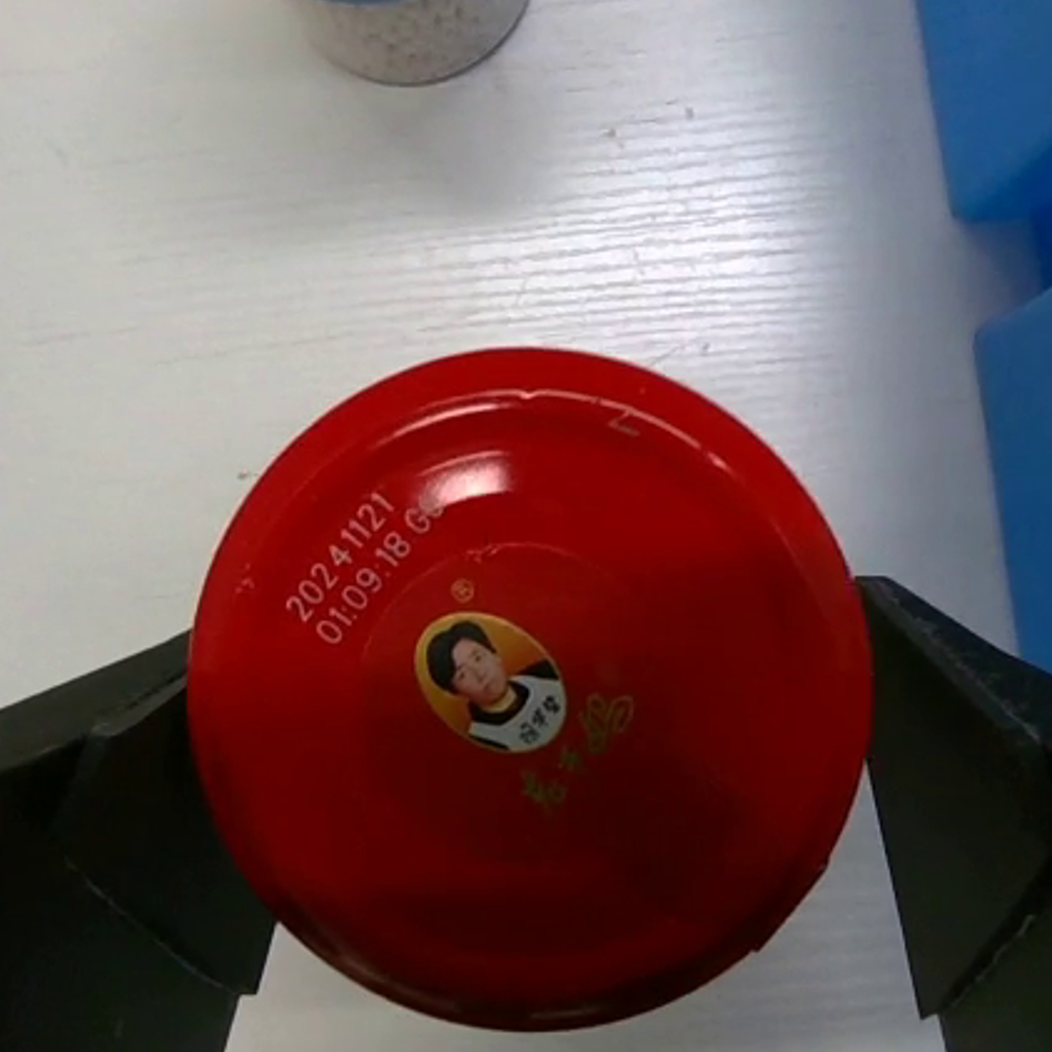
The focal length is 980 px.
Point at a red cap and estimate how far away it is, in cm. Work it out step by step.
Position in the image: (532, 686)
Edges: (190, 689), (868, 689)
Span in pixels = 868 − 190 = 678 px
Actual span ≈ 6.5 cm
Depth = focal length × actual span / span in pixels = 980 × 6.5 / 678 = 9.4 cm
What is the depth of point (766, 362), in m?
0.225
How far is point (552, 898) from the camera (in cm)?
9.1
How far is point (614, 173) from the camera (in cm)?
22.6
